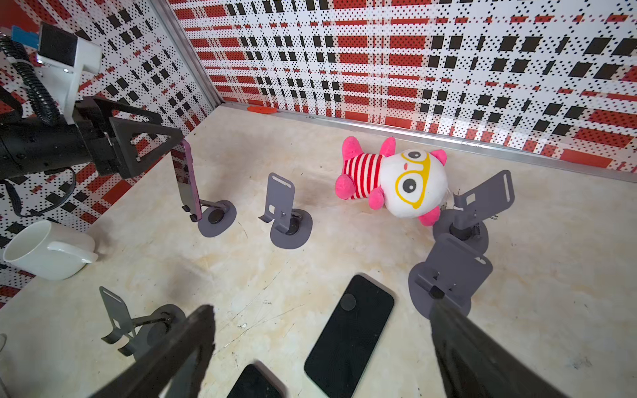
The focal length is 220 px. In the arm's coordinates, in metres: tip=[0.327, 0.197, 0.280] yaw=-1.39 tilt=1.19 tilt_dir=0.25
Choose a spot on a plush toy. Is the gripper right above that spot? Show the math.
Plush toy: pixel (397, 179)
Where the gripper would land: (354, 374)
Gap right in the picture ~ 0.098 m
Gap up in the picture ~ 0.233 m
Picture right, in the arm's axes = (cos(yaw), sin(yaw)) = (cos(-1.39), sin(-1.39)) = (0.180, -0.984)
Picture up, in the arm's axes = (-sin(yaw), cos(yaw)) = (0.984, 0.180)
Move = gap right * picture right + gap up * picture up = 0.098 * (0.180, -0.984) + 0.233 * (0.984, 0.180) = (0.247, -0.054) m
New position = tip + move = (0.327, 0.197) + (0.247, -0.054) = (0.574, 0.143) m
Distance to move = sqrt(0.247**2 + (-0.054)**2) = 0.253 m
Lined up (within 0.02 m)? 0.253 >= 0.02, so no
